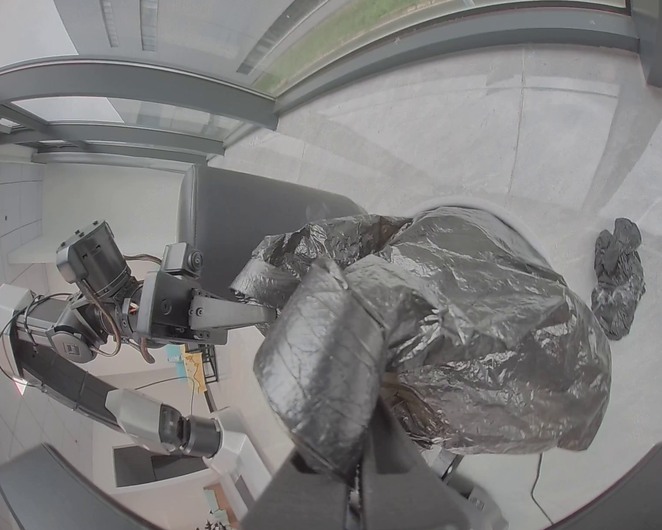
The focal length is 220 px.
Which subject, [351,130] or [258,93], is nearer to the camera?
[351,130]

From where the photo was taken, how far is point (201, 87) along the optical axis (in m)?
0.836

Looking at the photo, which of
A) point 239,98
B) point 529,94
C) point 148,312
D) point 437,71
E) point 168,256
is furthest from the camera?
point 239,98

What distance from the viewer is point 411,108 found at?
488 millimetres

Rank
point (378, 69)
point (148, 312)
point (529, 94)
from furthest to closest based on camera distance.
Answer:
1. point (378, 69)
2. point (529, 94)
3. point (148, 312)

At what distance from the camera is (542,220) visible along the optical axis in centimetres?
28.8

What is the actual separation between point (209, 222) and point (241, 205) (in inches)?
2.49

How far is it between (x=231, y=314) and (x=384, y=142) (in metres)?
0.592

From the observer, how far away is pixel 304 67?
0.722 m

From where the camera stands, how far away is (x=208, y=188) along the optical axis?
0.338m

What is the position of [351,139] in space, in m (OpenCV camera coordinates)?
(0.059, -0.402, 0.665)

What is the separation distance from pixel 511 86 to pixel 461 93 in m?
0.116

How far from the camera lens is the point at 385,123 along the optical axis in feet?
1.832

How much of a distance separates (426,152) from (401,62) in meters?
0.310

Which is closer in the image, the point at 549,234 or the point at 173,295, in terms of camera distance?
the point at 173,295

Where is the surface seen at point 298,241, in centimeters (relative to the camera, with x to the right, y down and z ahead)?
(-2.5, -1.8, 17.2)

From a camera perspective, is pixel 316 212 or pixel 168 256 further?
pixel 316 212

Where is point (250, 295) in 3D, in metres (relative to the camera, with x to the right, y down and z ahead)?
(-0.062, 0.023, 0.167)

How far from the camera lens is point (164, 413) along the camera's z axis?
334 millimetres

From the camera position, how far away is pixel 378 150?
58.2cm

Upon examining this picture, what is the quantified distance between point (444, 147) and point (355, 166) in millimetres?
289

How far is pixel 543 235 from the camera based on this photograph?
0.288 meters

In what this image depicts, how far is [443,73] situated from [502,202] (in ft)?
1.185
